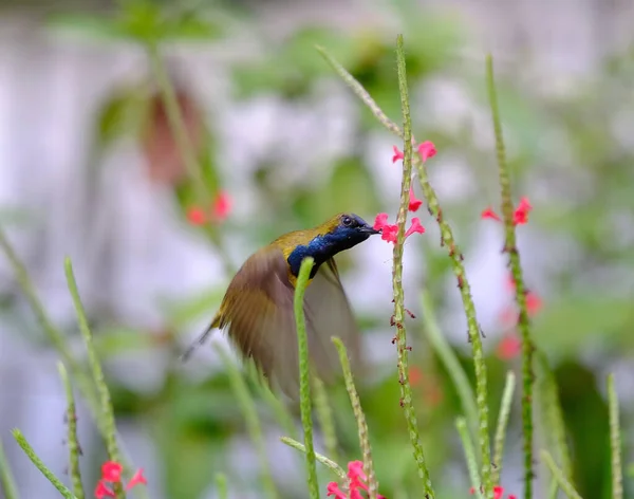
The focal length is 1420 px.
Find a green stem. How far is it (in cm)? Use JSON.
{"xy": [398, 279], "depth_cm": 63.8}
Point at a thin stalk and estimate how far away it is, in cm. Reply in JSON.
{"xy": [449, 362], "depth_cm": 84.8}
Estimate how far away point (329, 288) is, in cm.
83.5
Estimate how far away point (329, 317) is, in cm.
83.2
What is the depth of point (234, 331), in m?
0.77
